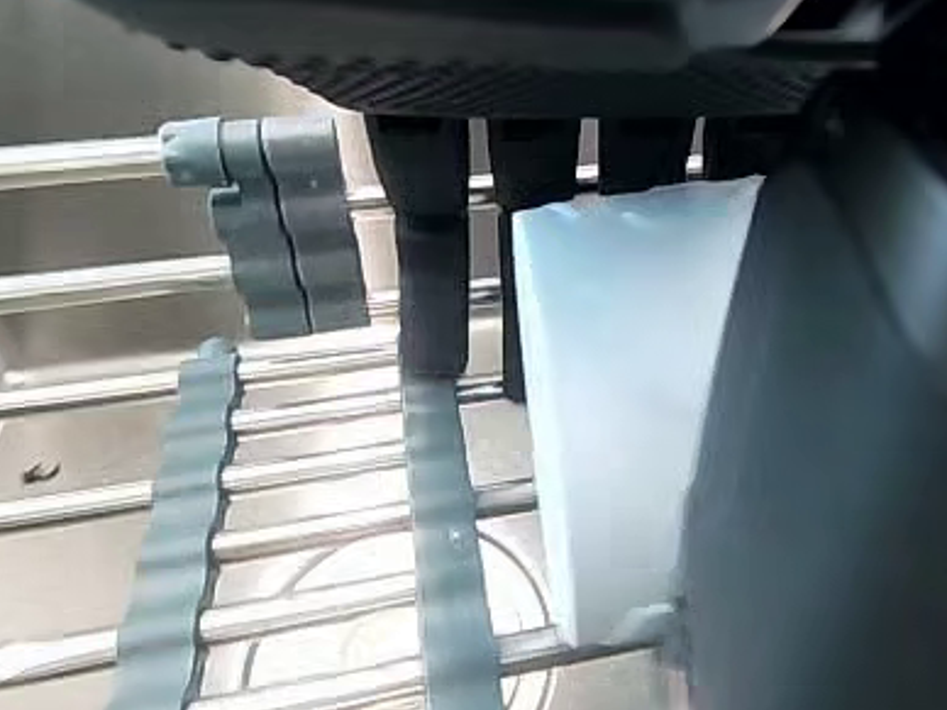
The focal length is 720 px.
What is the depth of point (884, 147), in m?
0.05
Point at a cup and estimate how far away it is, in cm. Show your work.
Pixel: (630, 406)
Endpoints: (634, 195), (663, 604)
Apparent span = sqrt((663 - 634)^2 + (604 - 195)^2) = 410 px
Actual span ≈ 5.1 cm
Distance = focal length * actual span / apparent span = 720 * 5.1 / 410 = 9.0 cm
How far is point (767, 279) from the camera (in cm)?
6.1
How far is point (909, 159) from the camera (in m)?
0.05
